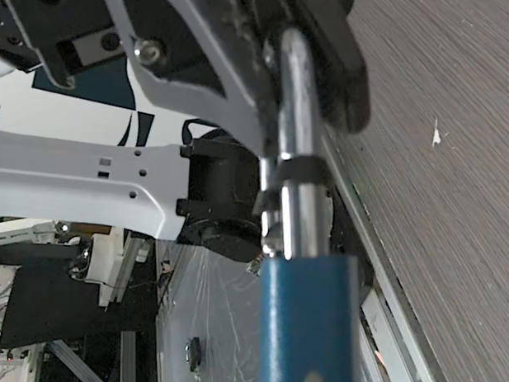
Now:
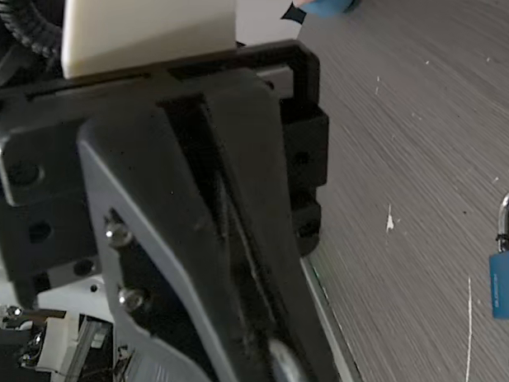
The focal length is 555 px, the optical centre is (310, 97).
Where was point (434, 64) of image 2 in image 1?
out of view
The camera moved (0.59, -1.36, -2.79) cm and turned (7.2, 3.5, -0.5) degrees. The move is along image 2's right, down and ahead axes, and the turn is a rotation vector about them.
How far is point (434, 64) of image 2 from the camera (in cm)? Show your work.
Match in image 1: out of view, so can't triangulate
Depth by eye ≈ 45.7 cm
